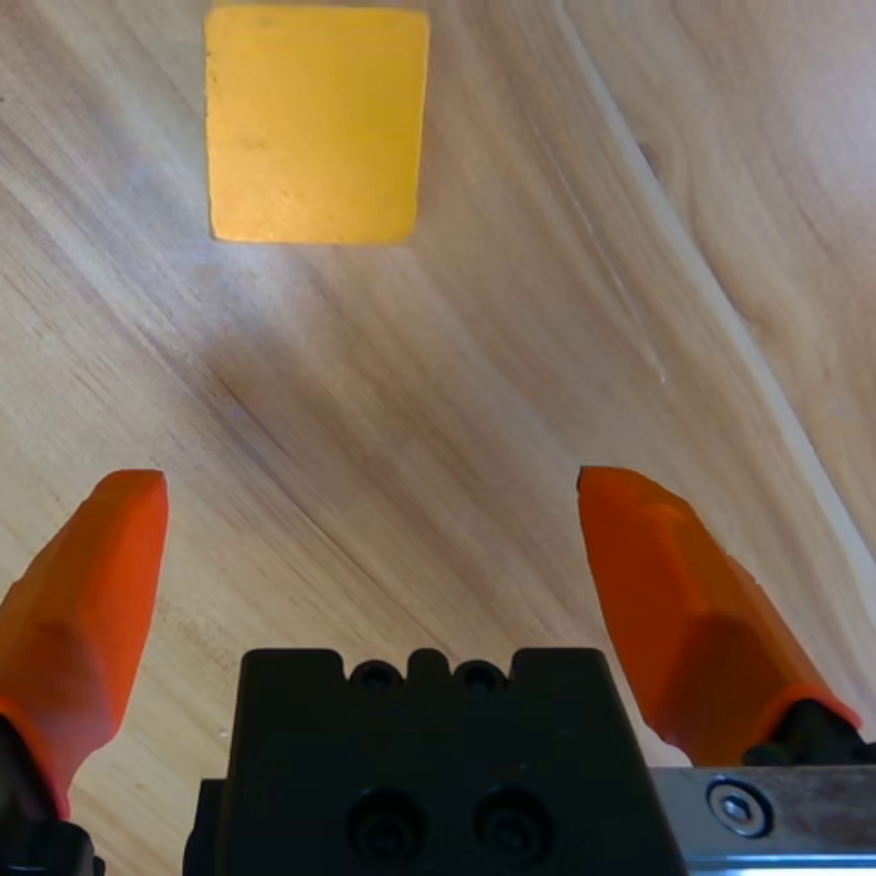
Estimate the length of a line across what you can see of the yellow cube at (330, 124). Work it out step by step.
True size ≈ 3.8 cm
Edges: (207, 124), (420, 124)
Apparent size = 420 - 207 = 213 px
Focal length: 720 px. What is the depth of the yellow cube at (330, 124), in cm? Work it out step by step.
Distance from the camera = focal length * true size / apparent size = 720 * 3.8 / 213 = 12.8 cm
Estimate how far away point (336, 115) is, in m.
0.125
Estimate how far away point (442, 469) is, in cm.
19.6
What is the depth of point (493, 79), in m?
0.159
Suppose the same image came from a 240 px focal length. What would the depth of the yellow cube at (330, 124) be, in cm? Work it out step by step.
Distance from the camera = focal length * true size / apparent size = 240 * 3.8 / 213 = 4.3 cm
